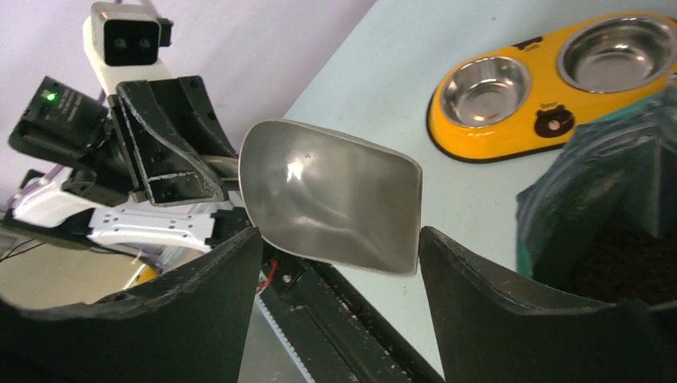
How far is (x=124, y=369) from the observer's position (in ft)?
0.195

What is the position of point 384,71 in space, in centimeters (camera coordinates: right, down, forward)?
(9.4, -26.7, 75.2)

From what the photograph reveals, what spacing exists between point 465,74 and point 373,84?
217 mm

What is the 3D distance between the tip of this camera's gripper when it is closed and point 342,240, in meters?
0.040

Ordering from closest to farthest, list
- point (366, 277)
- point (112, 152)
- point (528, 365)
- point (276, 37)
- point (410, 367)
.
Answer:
point (528, 365)
point (112, 152)
point (410, 367)
point (366, 277)
point (276, 37)

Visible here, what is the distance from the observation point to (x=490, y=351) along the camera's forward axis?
0.079 meters

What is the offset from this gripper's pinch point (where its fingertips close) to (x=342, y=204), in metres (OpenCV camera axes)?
(0.001, -0.011, 0.038)

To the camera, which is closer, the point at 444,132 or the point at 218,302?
the point at 218,302

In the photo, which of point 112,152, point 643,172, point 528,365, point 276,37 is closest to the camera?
point 528,365

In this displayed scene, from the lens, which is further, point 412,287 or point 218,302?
point 412,287

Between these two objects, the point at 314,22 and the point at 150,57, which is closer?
the point at 150,57

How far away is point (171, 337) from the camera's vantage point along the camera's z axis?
0.071 m

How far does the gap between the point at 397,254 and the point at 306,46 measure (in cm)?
82.0

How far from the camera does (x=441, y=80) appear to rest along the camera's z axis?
2.179ft

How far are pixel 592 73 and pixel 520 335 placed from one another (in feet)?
1.981

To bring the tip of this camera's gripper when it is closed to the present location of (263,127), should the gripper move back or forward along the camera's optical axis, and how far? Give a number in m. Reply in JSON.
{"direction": "forward", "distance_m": 0.059}

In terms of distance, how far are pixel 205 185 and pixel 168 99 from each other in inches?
3.64

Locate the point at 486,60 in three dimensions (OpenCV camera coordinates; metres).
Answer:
(0.245, -0.224, 0.575)

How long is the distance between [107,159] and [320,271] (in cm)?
39.0

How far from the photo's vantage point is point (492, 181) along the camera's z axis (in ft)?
1.750

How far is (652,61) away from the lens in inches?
18.50

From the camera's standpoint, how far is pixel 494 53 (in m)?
0.572

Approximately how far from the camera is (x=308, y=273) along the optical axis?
2.078ft

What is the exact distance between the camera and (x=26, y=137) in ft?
0.929

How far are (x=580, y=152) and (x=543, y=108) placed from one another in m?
0.407

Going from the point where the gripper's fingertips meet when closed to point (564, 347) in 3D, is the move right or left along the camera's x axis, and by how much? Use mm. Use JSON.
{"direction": "right", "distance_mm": 36}

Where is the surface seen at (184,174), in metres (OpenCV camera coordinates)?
(-0.119, -0.014, 0.261)
